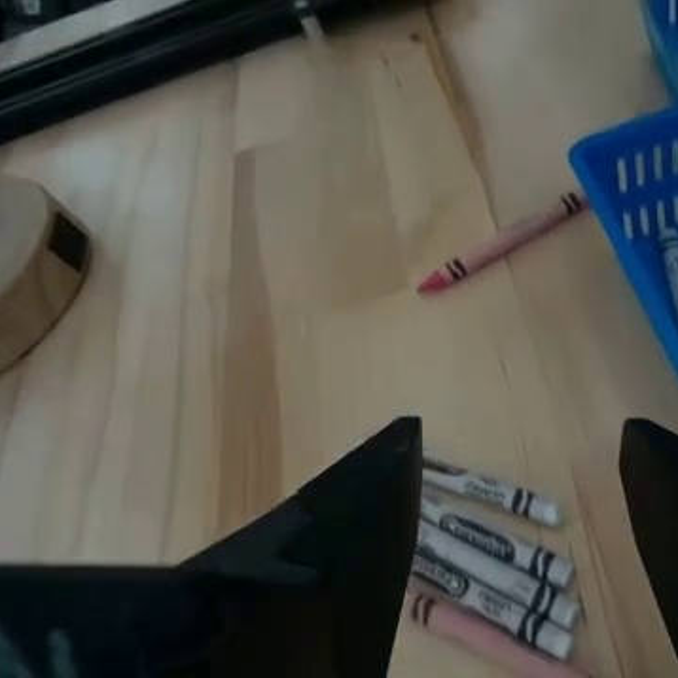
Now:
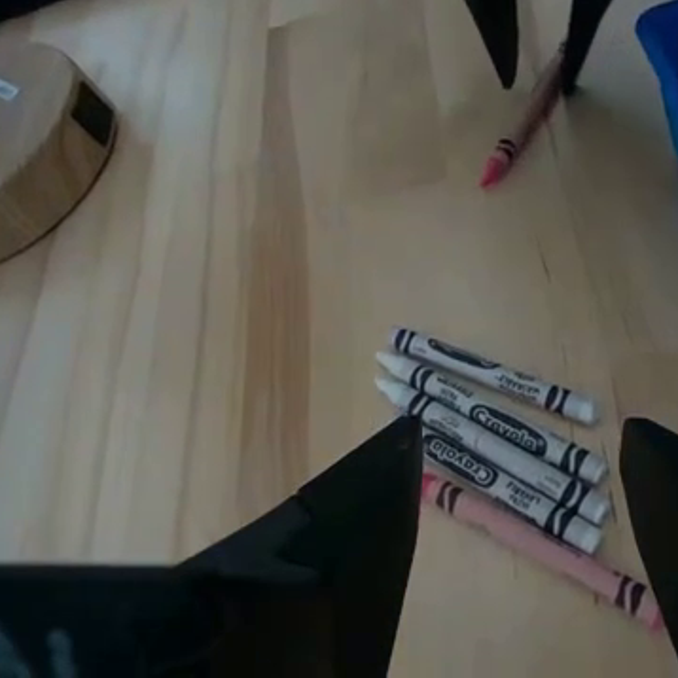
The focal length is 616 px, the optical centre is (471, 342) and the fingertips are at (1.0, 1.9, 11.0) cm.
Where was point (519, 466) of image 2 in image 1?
[490, 574]
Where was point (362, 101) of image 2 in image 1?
[325, 219]
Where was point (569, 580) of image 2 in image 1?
out of view
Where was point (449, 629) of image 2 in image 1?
out of view
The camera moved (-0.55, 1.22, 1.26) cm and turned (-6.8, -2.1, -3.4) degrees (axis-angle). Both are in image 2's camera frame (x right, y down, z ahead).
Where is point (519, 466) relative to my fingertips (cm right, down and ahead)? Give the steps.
Same point in image 1: (490, 574)
Lens distortion: small
Without the rotation = (490, 574) rotated by (6.8, 2.1, 3.4) degrees = (500, 495)
Parallax in y = 495 − 466 = 29 px
Pixels from centre = 495 − 342 = 153 px
Depth = (focal length × move down − pixels from centre × move ahead) ÷ parallax = (616 × 1.22 − 153 × 1.26) ÷ 29 = (751.52 − 192.78) ÷ 29 = 558.74 ÷ 29 = 19.3 cm
Right of the camera = (x − centre x) × depth ÷ focal length = (519 − 471) × 19.3 ÷ 616 = 1.5 cm
Down from the camera = (y − centre y) × depth ÷ focal length = (466 − 342) × 19.3 ÷ 616 = 3.9 cm
From the fingertips = (right, down, depth) − fingertips = (1.5, 3.9, 19.3) − (1.0, 1.9, 11.0) = (0.5, 2.0, 8.3) cm
Would the fingertips close on that exact spot? no
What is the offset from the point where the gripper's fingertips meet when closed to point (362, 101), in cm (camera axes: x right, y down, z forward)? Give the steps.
Same point in image 1: (325, 219)
Lens distortion: small
Without the rotation = (325, 219) rotated by (6.8, 2.1, 3.4) degrees = (354, 134)
Parallax in y = 134 − 101 = 33 px
Pixels from centre = 134 − 342 = -208 px
Depth = (focal length × move down − pixels from centre × move ahead) ÷ parallax = (616 × 1.22 − (-208) × 1.26) ÷ 33 = (751.52 − (-262.08)) ÷ 33 = 1013.6 ÷ 33 = 30.7 cm
Right of the camera = (x − centre x) × depth ÷ focal length = (362 − 471) × 30.7 ÷ 616 = -5.4 cm
Down from the camera = (y − centre y) × depth ÷ focal length = (101 − 342) × 30.7 ÷ 616 = -12.0 cm
From the fingertips = (right, down, depth) − fingertips = (-5.4, -12.0, 30.7) − (1.0, 1.9, 11.0) = (-6.4, -13.9, 19.7) cm
Would the fingertips close on that exact spot? no
